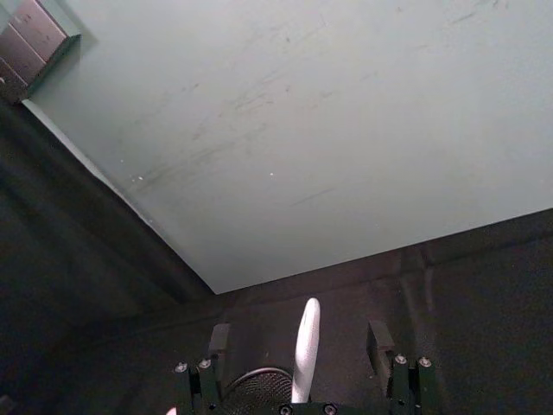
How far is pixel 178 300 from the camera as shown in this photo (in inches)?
39.44

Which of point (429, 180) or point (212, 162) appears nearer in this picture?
point (429, 180)

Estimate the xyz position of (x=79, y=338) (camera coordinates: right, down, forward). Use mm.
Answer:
(-440, 293, 757)

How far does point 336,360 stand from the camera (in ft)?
1.119

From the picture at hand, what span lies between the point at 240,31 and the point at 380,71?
0.829 ft

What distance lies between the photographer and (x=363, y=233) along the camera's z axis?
0.790m

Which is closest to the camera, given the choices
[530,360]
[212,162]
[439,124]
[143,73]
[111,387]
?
[530,360]

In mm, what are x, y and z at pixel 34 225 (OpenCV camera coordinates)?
(-574, 40, 803)

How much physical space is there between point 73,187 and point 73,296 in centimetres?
27.5

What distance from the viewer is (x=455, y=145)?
61.9cm

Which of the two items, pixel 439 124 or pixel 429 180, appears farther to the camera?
pixel 429 180

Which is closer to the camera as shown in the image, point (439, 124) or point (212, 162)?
point (439, 124)

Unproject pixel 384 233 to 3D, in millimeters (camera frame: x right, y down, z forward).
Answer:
(249, 57, 776)

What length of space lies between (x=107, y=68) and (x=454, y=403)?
78.9 centimetres

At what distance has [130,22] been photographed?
24.78 inches

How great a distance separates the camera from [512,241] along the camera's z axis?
32.2cm

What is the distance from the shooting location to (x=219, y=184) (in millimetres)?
810

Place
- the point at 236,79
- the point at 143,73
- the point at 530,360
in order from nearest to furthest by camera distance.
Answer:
the point at 530,360 → the point at 236,79 → the point at 143,73

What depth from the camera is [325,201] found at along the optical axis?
76.4 centimetres

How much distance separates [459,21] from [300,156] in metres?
0.350

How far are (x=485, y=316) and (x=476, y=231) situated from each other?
102 millimetres

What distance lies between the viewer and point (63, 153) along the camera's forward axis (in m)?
0.827

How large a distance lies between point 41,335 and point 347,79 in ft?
2.922
